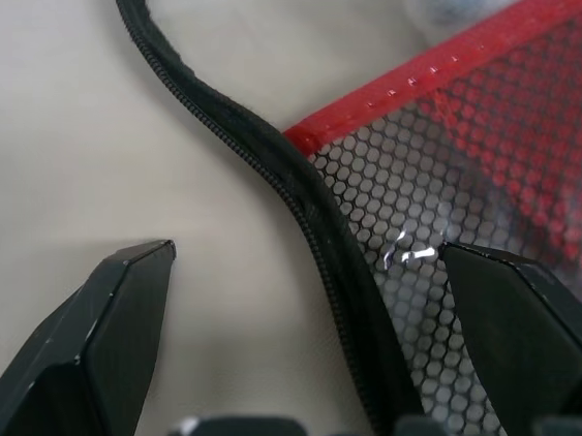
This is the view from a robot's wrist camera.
I'd like the distance from the camera to the surface at (403, 348). Measure in mm. Roughly is fine. -> 98 mm.
For this image, determine the depth of the surface at (221, 247). Measure in mm. Roughly is fine. -> 107 mm.
Which is at a greater distance from the camera, the surface at (371, 275) or the surface at (178, 136)? -> The surface at (178, 136).
What's the z-distance of the surface at (463, 227) from the camera, in mm? Roughly is fine. -> 102 mm.
